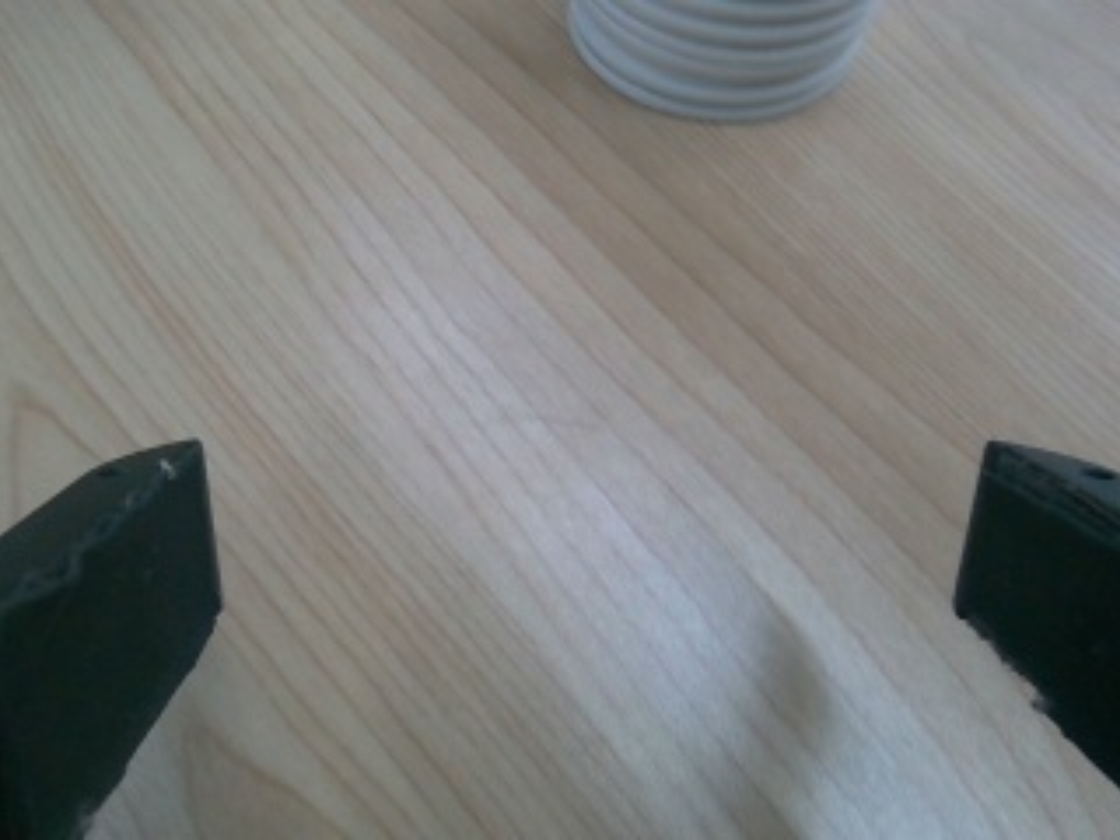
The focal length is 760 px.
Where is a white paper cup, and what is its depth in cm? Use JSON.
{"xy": [712, 61], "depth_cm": 16.5}
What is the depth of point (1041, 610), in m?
0.080
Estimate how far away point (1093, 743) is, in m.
0.075
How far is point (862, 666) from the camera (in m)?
0.124
